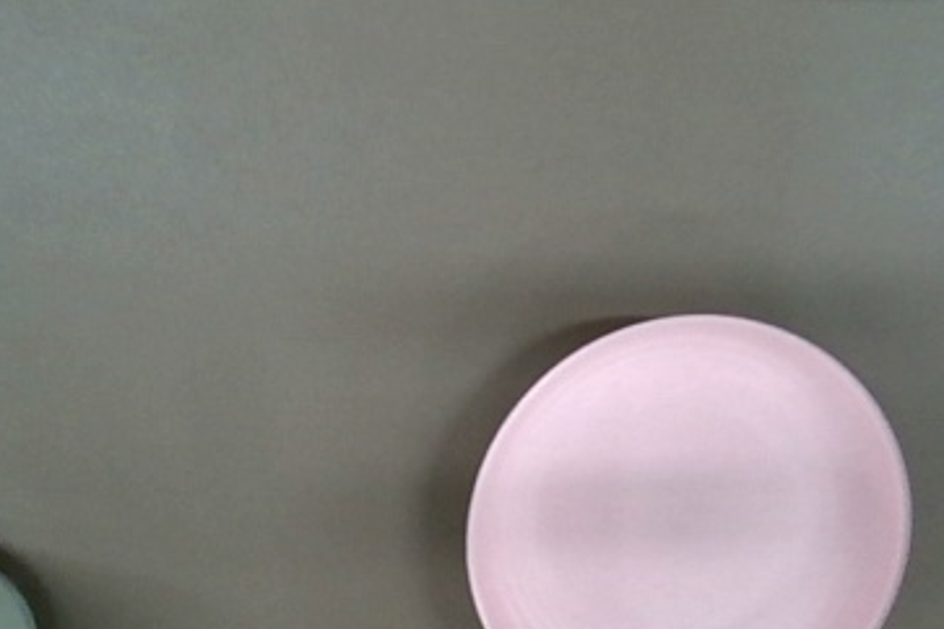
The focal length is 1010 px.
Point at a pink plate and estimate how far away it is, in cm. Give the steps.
Location: (690, 526)
Opposite edges: (469, 531), (908, 531)
Apparent span = 908 − 469 = 439 px
True span ≈ 19.6 cm
Depth = focal length × true span / apparent span = 1010 × 19.6 / 439 = 45.1 cm
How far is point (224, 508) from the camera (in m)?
0.433
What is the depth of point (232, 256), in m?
0.410
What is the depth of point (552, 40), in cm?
41.0
